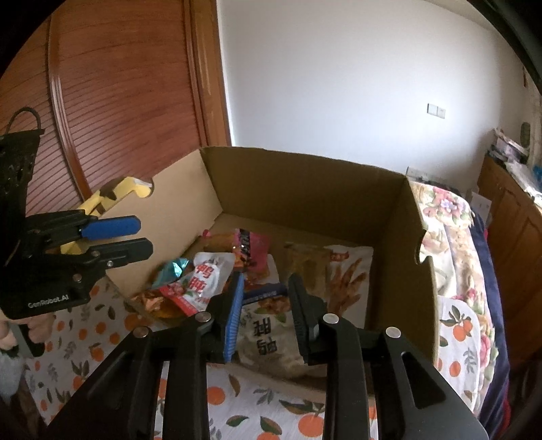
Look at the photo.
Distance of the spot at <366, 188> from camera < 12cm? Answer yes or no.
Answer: no
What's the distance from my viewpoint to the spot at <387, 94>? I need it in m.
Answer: Around 1.210m.
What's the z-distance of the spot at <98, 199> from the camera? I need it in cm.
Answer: The camera is 51.2cm from the spot at <98, 199>.
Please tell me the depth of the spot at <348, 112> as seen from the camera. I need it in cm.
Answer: Around 147.2cm.
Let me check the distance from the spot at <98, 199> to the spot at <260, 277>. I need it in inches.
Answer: Around 24.2in, point to point.
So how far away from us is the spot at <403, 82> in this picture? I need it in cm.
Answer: 107.4cm.
